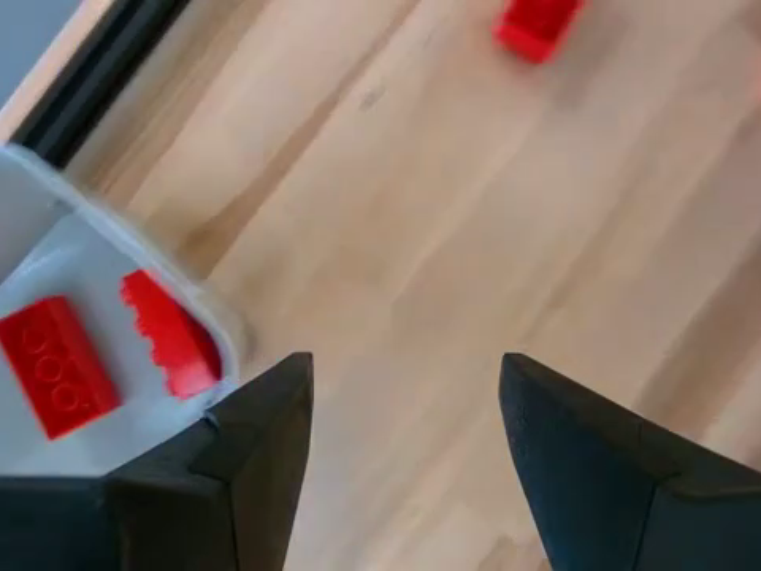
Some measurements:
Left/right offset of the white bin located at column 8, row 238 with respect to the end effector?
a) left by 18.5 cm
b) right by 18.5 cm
a
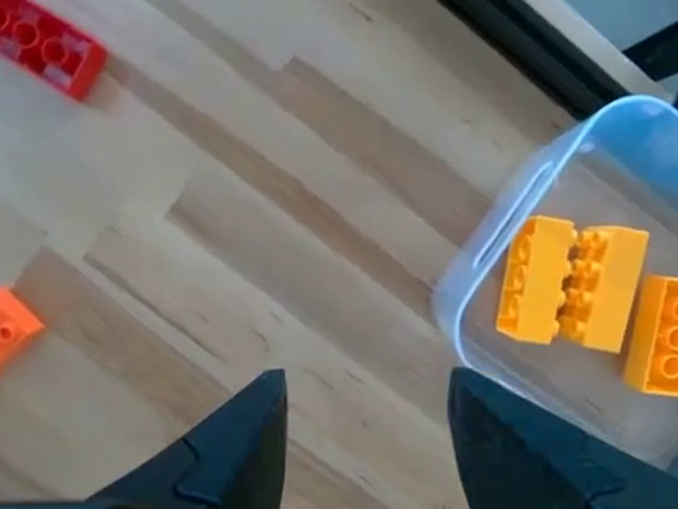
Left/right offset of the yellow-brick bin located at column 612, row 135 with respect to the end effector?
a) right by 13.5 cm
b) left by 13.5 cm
a
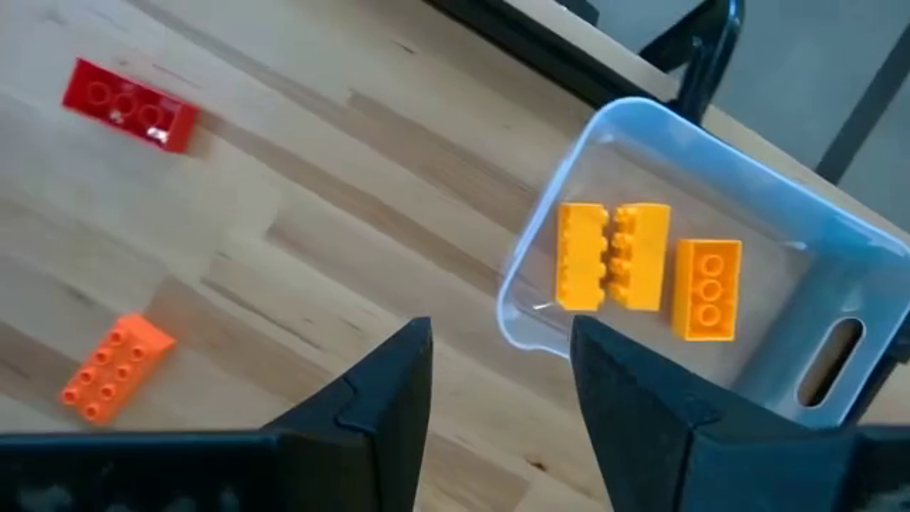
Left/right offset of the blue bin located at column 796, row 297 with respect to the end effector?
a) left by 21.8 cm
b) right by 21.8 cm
b
